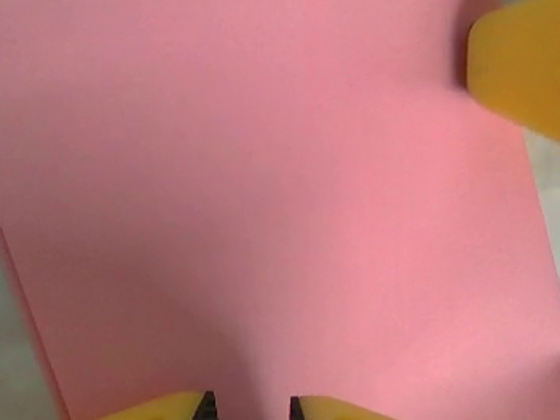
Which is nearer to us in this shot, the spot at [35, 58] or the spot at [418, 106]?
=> the spot at [35, 58]
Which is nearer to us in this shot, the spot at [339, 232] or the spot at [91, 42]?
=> the spot at [91, 42]
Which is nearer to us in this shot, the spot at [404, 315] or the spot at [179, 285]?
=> the spot at [179, 285]
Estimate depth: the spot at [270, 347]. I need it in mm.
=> 100 mm
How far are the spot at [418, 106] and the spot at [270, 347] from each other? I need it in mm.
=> 50 mm
